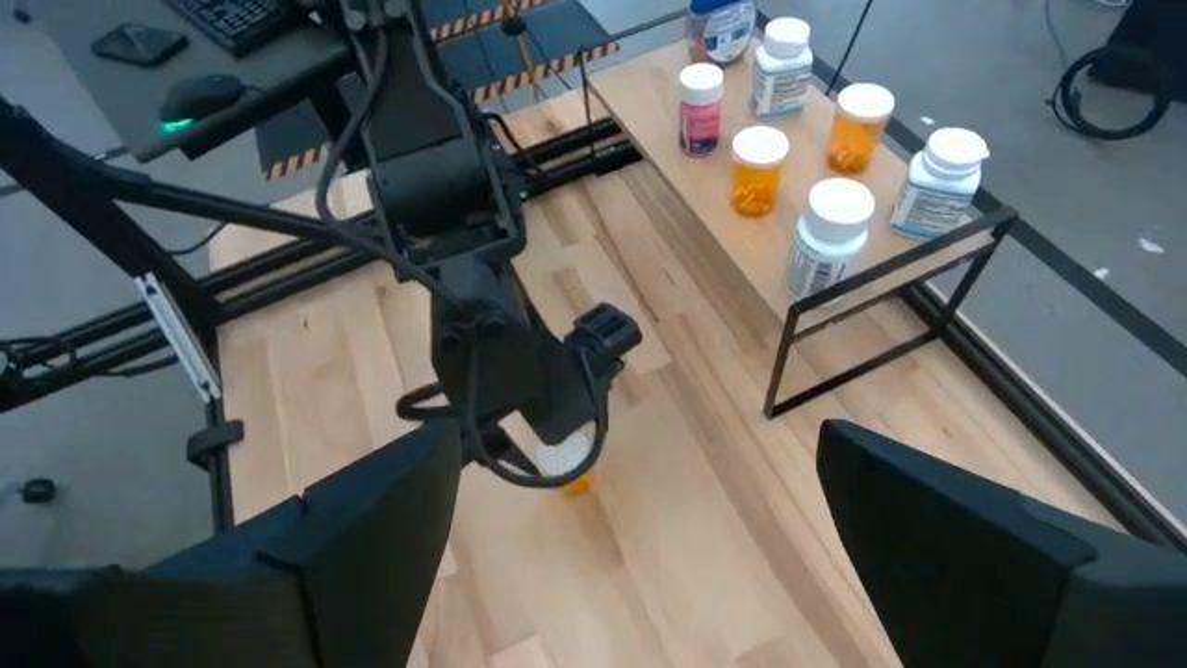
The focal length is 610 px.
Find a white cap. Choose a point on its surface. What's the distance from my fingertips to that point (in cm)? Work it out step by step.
Where the fingertips would meet: pixel (647, 440), depth ≈ 10.9 cm
White cap: pixel (761, 141), depth ≈ 49.6 cm
Forward = object depth − fingertip depth = 49.6 − 10.9 = 38.7 cm
Right of the fingertips ≈ 13.1 cm
Down from the fingertips ≈ -17.8 cm
Straight-line distance = √(forward² + right² + down²) = √(38.7² + 13.1² + (-17.8)²) = 44.6 cm
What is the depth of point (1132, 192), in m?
1.732
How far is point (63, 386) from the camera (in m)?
0.723
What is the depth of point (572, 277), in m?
0.717
